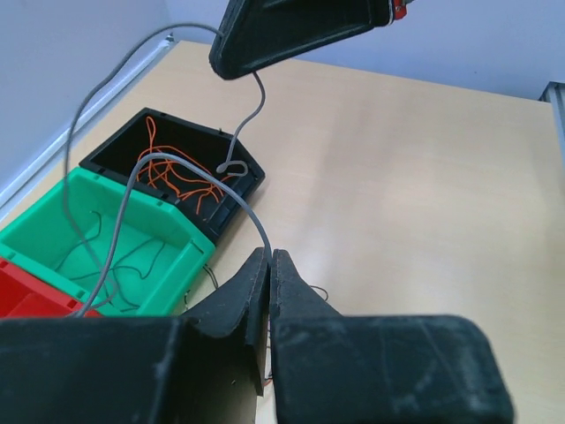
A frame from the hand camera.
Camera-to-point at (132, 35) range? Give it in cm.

63.7 cm

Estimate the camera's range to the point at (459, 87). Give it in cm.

60.5 cm

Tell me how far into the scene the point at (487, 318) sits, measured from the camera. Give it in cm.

36.2 cm

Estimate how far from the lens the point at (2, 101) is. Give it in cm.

45.1 cm

